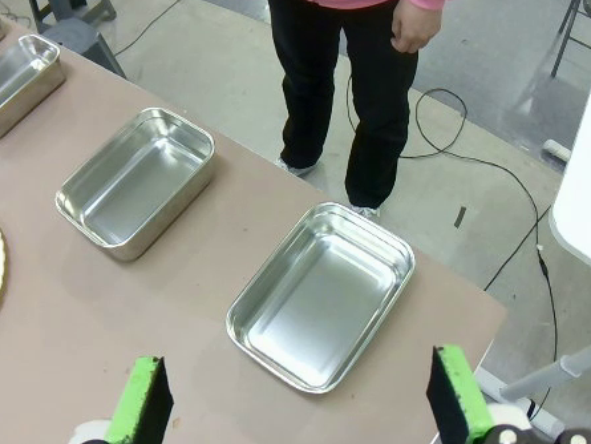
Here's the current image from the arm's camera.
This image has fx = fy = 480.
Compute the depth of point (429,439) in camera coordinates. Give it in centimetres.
43.9

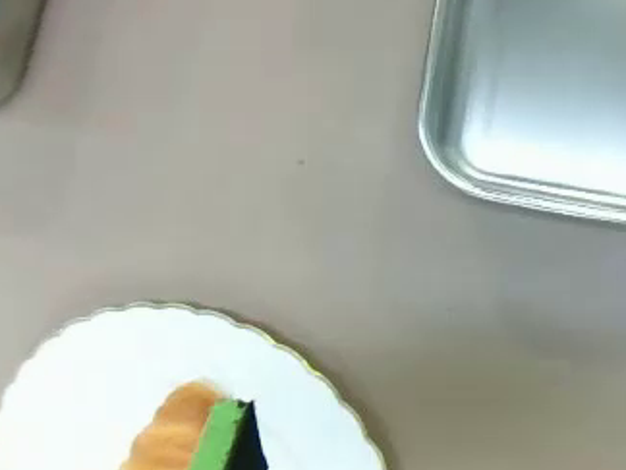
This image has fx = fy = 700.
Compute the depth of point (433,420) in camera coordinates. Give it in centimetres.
30.4

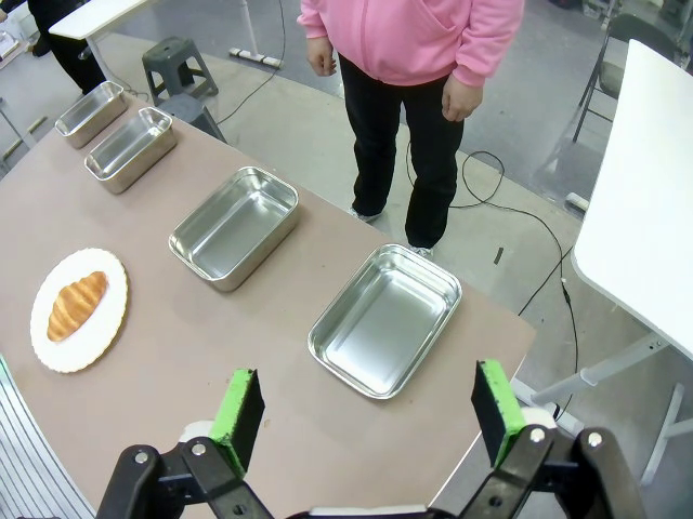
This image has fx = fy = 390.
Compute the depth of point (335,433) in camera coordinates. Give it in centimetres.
44.9

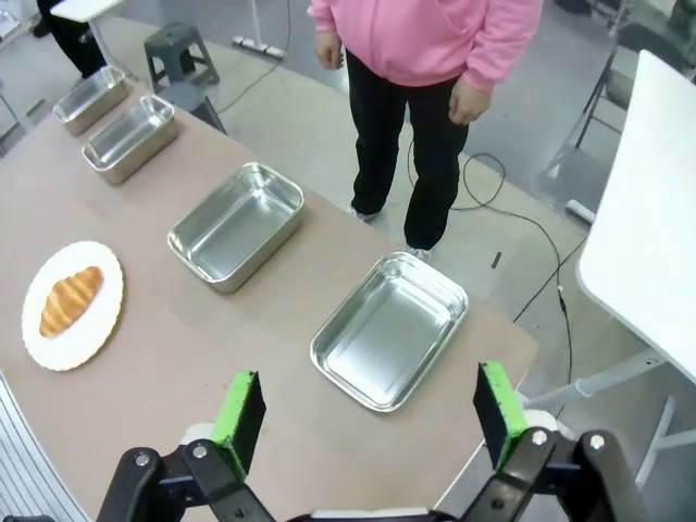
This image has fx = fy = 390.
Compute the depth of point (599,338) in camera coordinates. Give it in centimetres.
139.6

